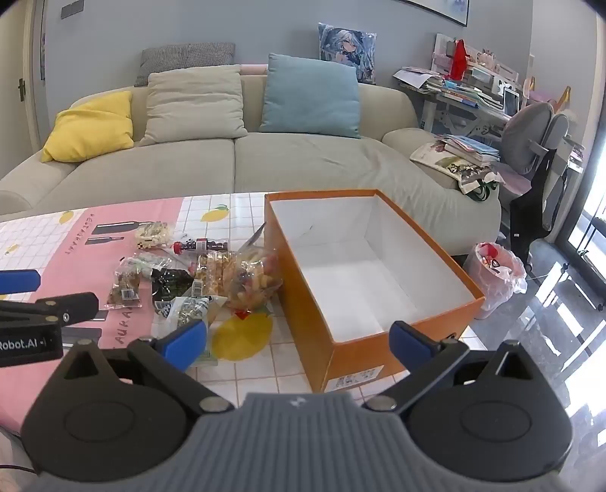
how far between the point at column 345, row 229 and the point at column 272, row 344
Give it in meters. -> 0.286
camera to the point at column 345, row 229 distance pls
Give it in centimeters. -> 56.1
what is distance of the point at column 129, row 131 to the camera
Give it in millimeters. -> 1005
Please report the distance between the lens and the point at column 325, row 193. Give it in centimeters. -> 49.6
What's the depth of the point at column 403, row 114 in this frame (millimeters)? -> 1395
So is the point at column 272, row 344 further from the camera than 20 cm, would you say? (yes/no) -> yes
